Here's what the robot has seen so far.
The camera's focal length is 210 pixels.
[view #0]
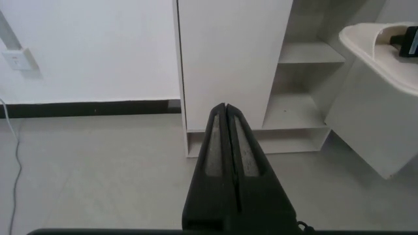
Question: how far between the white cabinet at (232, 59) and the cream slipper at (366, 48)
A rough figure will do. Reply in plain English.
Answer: About 21 centimetres apart.

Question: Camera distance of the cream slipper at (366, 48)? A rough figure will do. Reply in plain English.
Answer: It's 25 centimetres away.

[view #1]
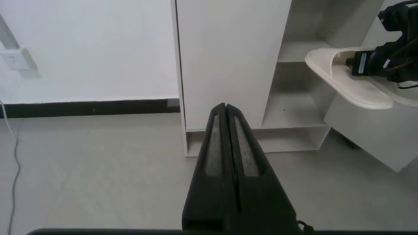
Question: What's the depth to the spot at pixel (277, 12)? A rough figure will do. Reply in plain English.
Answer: Approximately 36 centimetres.

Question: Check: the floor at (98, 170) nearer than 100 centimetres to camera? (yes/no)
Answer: Yes.

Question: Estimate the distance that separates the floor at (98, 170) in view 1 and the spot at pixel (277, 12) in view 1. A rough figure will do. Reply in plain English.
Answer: Straight line: 57 centimetres.

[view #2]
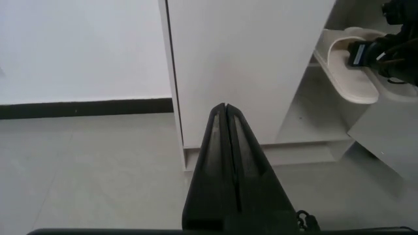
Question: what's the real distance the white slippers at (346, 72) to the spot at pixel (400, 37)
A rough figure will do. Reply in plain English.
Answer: Around 7 centimetres.

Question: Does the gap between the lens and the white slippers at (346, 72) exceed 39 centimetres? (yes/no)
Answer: No.

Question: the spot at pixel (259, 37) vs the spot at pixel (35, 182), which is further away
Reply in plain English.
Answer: The spot at pixel (35, 182) is more distant.

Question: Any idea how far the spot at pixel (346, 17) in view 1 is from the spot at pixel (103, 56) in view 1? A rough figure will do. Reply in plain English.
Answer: I get 62 centimetres.

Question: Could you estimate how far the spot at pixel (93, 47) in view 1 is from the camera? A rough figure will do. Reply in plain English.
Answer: Its depth is about 58 centimetres.

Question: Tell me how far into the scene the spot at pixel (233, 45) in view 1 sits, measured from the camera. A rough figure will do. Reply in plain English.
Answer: Roughly 39 centimetres.

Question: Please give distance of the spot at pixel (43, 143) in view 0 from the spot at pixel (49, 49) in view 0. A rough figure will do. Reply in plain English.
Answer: They're about 28 centimetres apart.

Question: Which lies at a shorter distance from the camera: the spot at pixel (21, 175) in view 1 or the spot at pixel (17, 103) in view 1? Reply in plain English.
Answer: Pretty sure it's the spot at pixel (21, 175) in view 1.

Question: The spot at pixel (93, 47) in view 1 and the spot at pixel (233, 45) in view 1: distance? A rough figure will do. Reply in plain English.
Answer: Best guess: 41 centimetres.

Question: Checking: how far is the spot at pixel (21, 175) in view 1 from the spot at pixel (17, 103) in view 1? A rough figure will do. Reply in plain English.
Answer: Somewhere around 25 centimetres.

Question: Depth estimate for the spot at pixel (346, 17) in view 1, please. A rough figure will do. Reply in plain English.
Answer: It's about 48 centimetres away.

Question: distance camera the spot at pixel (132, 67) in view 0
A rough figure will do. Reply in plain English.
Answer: Somewhere near 63 centimetres.

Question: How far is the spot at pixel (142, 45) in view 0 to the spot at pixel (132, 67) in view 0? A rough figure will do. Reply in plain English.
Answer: Looks like 8 centimetres.

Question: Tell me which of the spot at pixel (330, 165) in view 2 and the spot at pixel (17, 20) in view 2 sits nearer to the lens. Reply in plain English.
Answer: The spot at pixel (17, 20) in view 2, by the look of it.

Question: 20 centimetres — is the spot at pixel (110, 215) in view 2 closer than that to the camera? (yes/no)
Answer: No.

